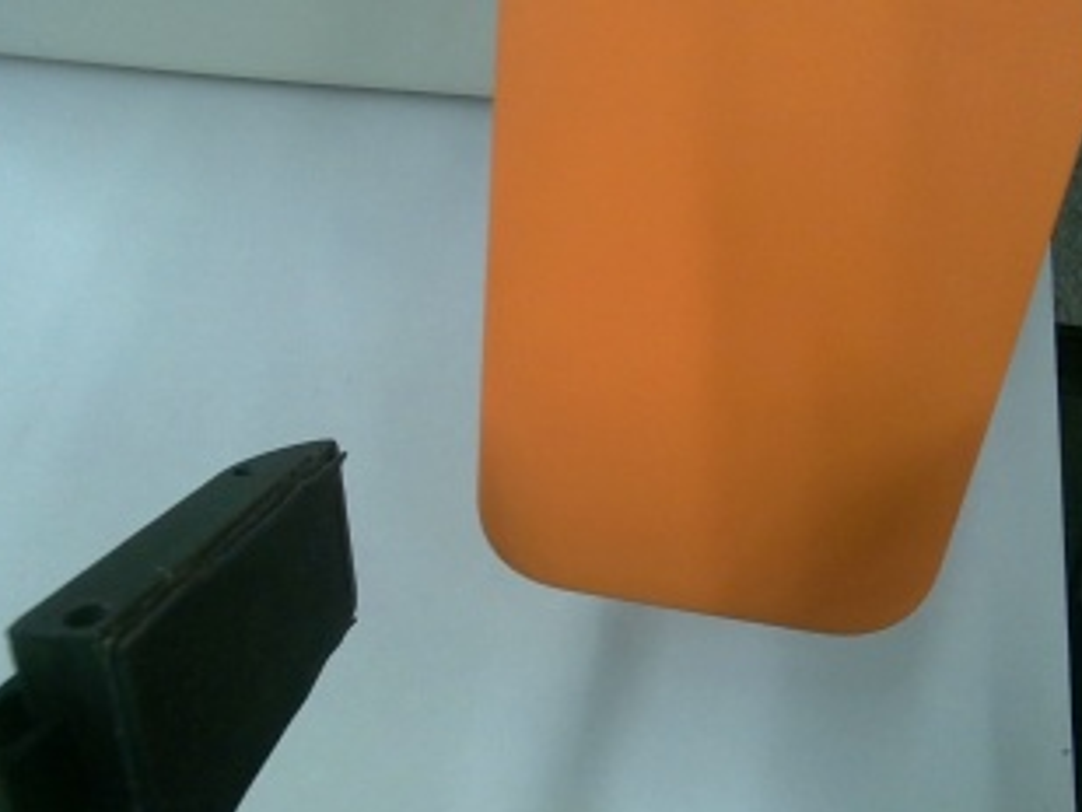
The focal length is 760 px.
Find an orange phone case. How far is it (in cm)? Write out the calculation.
Pixel: (782, 162)
Edge pixels: (487, 297), (1019, 318)
Apparent size = √((1019 − 487)² + (318 − 297)²) = 532 px
Real size ≈ 6.9 cm
Distance = focal length × real size / apparent size = 760 × 6.9 / 532 = 9.9 cm
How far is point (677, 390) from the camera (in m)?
0.102
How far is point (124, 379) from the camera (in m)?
0.218
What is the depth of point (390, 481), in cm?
20.4
